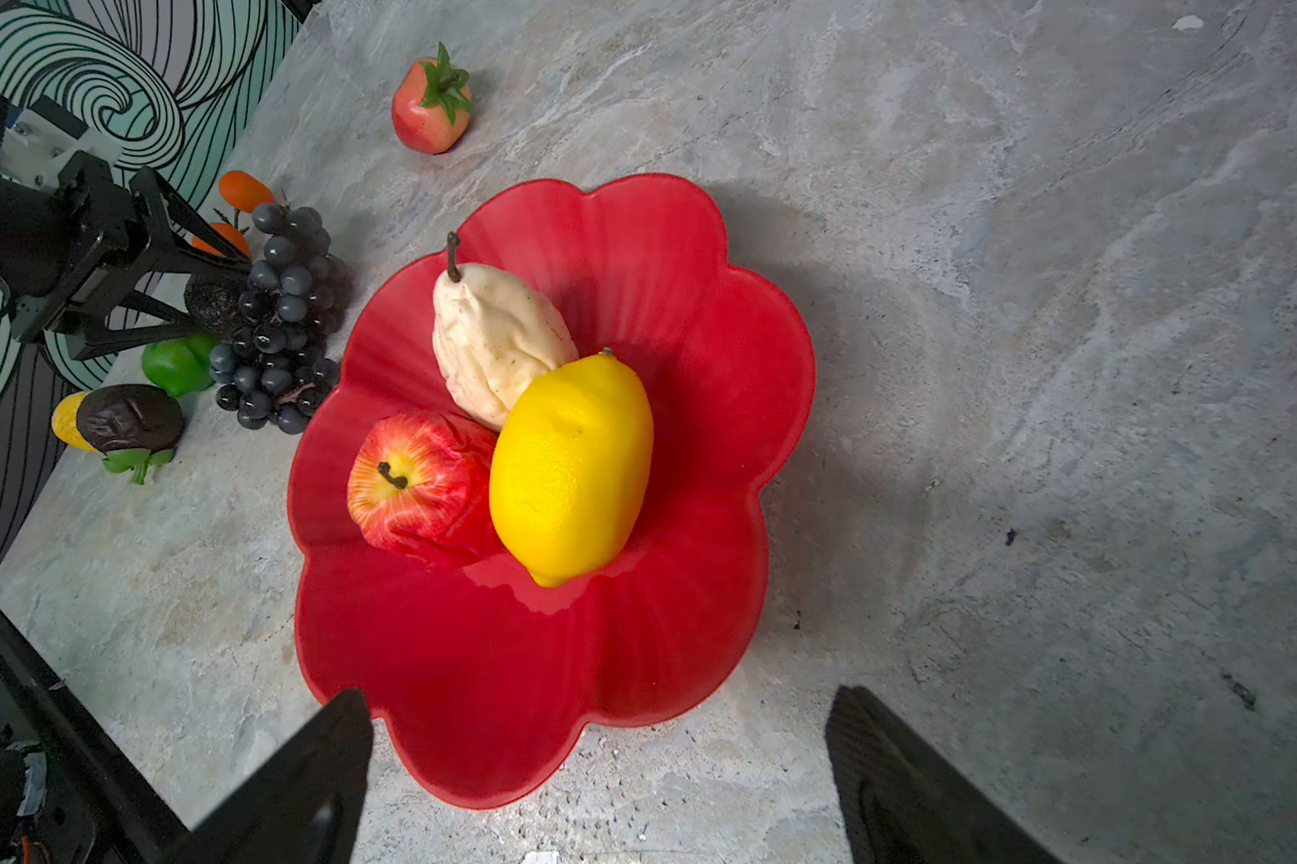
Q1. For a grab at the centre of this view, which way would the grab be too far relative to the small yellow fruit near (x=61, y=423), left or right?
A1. right

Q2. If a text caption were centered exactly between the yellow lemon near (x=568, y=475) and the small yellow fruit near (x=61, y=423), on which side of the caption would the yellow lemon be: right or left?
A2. right

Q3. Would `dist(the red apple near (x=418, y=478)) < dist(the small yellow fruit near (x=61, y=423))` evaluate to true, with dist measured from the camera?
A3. yes

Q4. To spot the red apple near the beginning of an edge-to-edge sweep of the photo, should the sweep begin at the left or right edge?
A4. left

